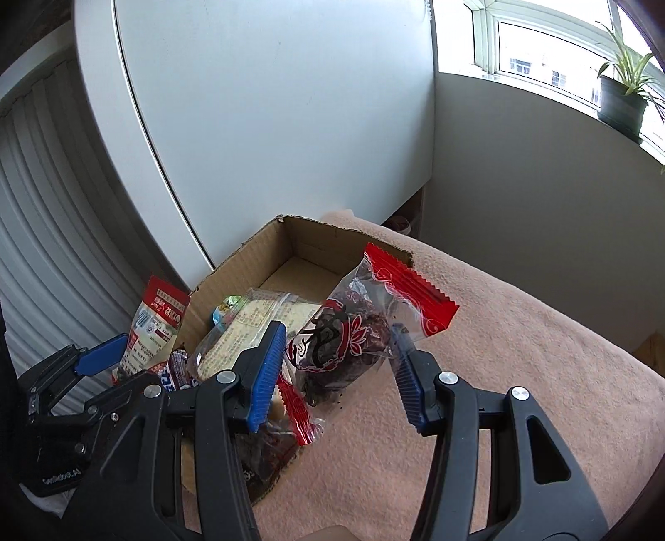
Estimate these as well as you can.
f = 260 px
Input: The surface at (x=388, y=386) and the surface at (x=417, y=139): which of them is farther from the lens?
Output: the surface at (x=417, y=139)
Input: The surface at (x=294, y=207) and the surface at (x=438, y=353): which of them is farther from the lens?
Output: the surface at (x=294, y=207)
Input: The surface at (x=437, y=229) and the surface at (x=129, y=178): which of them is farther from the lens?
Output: the surface at (x=437, y=229)
